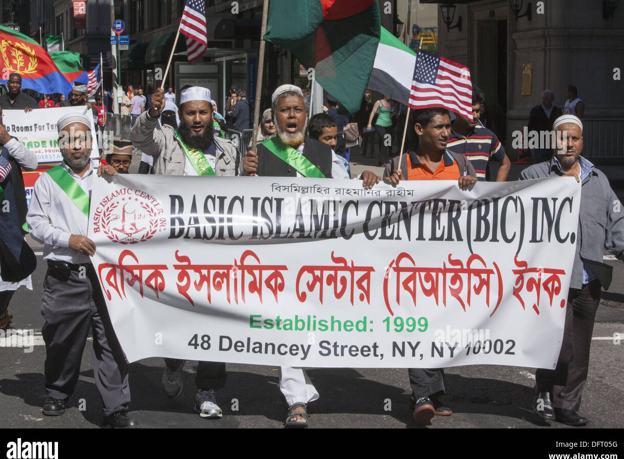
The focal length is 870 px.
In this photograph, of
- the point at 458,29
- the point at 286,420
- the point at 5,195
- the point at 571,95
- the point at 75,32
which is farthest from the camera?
the point at 75,32

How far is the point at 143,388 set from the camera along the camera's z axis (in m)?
5.86

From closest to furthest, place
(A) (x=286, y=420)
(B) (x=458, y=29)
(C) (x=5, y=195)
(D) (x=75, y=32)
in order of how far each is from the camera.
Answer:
(A) (x=286, y=420) → (C) (x=5, y=195) → (B) (x=458, y=29) → (D) (x=75, y=32)

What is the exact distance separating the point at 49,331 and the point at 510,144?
650 inches

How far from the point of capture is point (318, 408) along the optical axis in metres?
5.42

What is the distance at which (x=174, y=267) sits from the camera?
5054 mm

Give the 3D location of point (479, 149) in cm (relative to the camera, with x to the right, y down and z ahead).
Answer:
(132, -63, 688)

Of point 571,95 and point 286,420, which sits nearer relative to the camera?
point 286,420

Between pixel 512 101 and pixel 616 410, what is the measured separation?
15.7 metres

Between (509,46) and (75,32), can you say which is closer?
(509,46)

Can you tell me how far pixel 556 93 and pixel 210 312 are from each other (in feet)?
51.5

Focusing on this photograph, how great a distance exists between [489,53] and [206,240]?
17891mm

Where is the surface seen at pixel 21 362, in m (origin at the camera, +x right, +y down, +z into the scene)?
(-2.16, 0.99, 6.49)

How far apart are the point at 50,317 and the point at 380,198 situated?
2013mm

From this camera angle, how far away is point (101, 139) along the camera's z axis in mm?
19174

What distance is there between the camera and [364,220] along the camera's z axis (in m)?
5.08

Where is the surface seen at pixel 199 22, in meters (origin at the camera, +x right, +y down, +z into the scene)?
(-0.82, -1.52, 6.39)

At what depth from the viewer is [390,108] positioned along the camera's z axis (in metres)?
20.4

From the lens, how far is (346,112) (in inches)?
225

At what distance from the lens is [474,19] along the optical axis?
21678 mm

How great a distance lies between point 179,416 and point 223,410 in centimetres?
29

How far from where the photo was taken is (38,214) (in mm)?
4981

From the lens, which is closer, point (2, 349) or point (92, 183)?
point (92, 183)
